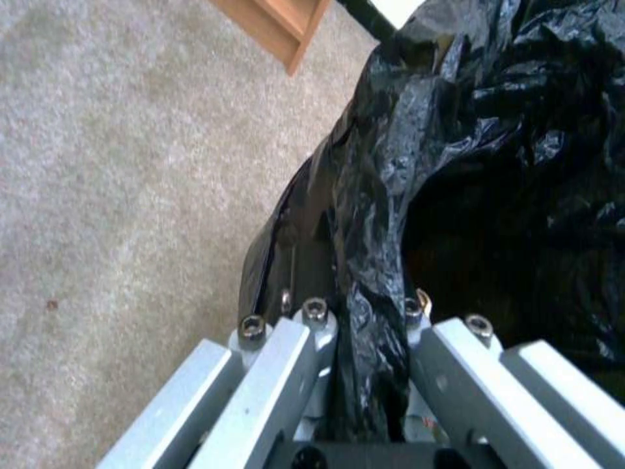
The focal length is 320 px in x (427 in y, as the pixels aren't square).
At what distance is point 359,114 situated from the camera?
114 mm

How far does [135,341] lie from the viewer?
32.4cm

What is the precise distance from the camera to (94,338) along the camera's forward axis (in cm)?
30.7

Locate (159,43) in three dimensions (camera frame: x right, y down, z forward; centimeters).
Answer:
(-22.4, -21.0, 46.8)

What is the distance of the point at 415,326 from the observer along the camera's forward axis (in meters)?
0.10

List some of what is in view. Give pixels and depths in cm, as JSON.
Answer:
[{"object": "crinkly black bag", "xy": [469, 163], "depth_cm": 17.6}]

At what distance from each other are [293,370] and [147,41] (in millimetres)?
503

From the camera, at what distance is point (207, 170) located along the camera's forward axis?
437 mm

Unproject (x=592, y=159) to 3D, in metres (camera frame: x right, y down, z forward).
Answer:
(0.156, -0.031, 0.175)

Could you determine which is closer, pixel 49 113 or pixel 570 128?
pixel 570 128

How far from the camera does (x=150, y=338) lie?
332 mm

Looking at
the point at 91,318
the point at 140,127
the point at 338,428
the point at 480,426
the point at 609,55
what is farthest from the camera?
the point at 140,127

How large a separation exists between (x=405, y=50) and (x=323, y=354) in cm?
8.3

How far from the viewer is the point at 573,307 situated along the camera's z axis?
0.20m

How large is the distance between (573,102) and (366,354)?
0.16 metres

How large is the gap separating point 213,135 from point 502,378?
454mm

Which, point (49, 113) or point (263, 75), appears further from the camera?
point (263, 75)

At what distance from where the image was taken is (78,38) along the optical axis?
40.3 centimetres
